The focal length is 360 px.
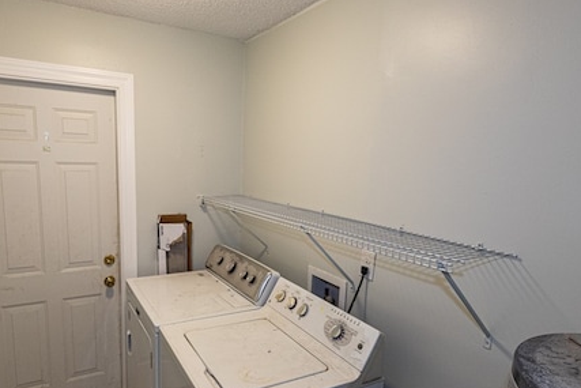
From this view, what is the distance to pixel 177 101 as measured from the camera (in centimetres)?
228

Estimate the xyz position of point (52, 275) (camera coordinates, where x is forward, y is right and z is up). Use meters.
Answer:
(2.03, -1.43, -0.49)

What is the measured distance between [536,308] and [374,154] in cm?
78

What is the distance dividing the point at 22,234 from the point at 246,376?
1.63m

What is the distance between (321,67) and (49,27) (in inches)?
57.0

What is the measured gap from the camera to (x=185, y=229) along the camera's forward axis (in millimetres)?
2321

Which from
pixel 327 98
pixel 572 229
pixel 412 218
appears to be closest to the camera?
pixel 572 229

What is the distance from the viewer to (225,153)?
8.16 ft

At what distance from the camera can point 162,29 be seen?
7.25ft

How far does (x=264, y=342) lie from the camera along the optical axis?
142 cm

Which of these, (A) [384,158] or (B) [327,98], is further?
(B) [327,98]

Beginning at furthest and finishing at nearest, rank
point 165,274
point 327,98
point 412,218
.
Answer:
point 165,274 → point 327,98 → point 412,218

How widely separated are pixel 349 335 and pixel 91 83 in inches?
74.0

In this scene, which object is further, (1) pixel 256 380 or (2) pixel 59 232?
(2) pixel 59 232

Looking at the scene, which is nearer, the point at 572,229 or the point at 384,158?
the point at 572,229

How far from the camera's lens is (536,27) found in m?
1.11

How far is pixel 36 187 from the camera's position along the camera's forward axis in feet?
6.39

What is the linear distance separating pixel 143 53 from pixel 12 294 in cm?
160

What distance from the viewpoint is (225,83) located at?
8.05 feet

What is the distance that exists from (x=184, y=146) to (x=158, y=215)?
479 millimetres

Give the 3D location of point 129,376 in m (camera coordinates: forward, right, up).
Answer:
(1.99, -0.95, -1.07)

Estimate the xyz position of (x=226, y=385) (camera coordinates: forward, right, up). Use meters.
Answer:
(1.11, -0.21, -0.62)

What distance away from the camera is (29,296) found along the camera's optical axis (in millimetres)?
1969
